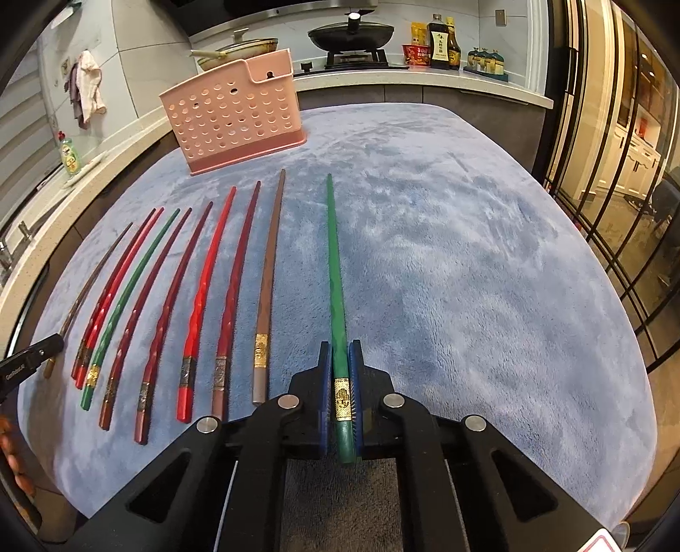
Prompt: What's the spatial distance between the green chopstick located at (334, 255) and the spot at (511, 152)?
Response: Roughly 100.0 cm.

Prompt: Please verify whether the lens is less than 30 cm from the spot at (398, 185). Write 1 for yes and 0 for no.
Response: 1

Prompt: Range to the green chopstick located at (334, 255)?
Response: Roughly 17.1 cm.

